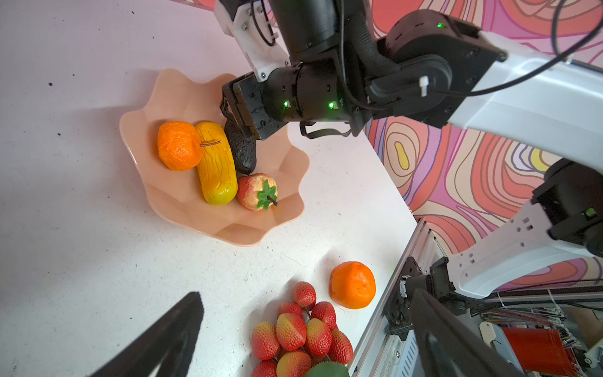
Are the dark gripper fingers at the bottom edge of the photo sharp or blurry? They look blurry.
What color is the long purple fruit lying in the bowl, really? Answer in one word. Yellow
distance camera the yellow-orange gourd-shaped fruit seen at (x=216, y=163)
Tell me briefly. The depth is 287 millimeters.
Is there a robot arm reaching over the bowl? Yes, there is.
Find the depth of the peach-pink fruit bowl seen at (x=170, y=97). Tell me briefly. About 284 millimeters.
